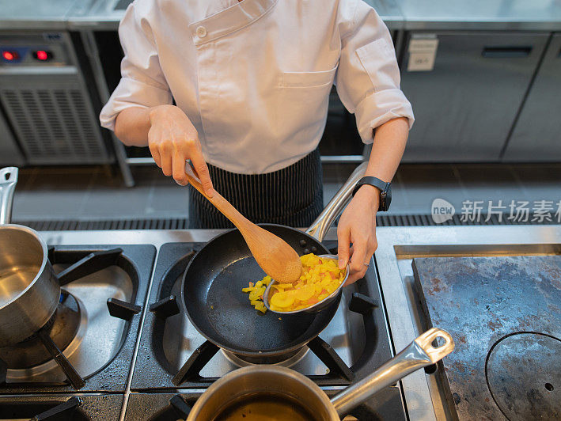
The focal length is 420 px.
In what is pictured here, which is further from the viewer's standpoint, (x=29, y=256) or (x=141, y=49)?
(x=141, y=49)

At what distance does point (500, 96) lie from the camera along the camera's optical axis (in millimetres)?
2504

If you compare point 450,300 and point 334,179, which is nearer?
point 450,300

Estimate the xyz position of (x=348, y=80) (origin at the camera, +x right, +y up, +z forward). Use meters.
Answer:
(0.18, 0.35, 1.12)

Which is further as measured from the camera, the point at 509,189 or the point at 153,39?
the point at 509,189

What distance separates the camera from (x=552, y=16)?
2.24 meters

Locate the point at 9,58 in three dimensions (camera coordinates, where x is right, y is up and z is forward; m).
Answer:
(-1.48, 0.83, 2.34)

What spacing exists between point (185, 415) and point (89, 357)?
298 mm

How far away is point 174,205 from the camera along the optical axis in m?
2.68

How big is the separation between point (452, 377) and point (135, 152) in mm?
2408

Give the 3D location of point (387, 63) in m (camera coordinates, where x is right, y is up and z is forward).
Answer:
(0.27, 0.37, 1.07)

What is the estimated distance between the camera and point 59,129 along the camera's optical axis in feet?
8.65

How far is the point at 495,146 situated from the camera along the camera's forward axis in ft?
9.10

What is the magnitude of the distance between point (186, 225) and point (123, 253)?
4.23 feet

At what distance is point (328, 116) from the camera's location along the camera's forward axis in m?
2.75

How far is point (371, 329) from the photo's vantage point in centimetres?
89

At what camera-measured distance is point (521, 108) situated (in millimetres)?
2576

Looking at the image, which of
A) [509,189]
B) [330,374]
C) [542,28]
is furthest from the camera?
[509,189]

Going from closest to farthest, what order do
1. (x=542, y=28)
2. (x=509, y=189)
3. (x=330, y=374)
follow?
1. (x=330, y=374)
2. (x=542, y=28)
3. (x=509, y=189)

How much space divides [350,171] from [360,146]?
224 millimetres

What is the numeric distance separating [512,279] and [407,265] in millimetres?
237

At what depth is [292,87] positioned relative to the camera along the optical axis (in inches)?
42.6

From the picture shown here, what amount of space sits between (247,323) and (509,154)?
8.53 ft
